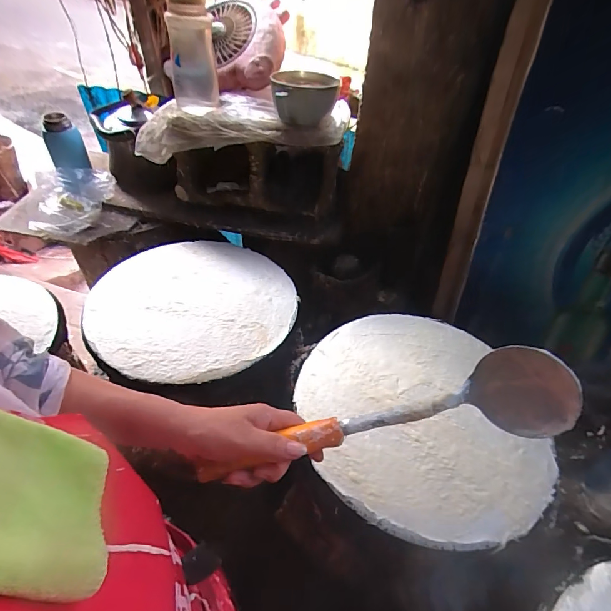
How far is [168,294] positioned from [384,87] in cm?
59.7

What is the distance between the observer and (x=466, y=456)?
509mm

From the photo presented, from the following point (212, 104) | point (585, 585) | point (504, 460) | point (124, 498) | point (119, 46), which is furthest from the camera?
point (119, 46)

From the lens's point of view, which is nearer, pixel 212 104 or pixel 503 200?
pixel 503 200

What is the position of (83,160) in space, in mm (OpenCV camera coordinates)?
(-530, -347, 888)

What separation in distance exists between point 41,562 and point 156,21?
1185mm

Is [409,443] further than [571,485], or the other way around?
[571,485]

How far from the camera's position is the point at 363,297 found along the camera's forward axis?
877mm

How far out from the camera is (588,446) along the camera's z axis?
2.282 ft

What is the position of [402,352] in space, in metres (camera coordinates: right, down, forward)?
(0.165, 0.079, 0.632)

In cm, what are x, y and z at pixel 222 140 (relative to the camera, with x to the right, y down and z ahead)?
(-17.0, -33.9, 76.6)

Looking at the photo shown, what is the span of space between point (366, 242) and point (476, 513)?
1.898 feet

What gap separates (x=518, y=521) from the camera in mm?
462

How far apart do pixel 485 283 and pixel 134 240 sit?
0.814 meters

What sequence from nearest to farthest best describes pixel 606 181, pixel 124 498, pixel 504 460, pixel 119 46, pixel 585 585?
pixel 124 498, pixel 585 585, pixel 504 460, pixel 606 181, pixel 119 46

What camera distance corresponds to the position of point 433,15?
2.123 feet

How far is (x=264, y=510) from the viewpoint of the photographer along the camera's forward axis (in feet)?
3.669

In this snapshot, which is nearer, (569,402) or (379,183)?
(569,402)

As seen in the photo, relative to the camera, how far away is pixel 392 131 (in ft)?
2.666

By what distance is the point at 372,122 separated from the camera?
0.822 meters

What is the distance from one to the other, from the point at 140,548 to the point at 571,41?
2.507 feet

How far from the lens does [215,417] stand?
1.147 feet

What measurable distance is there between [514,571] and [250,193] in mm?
948
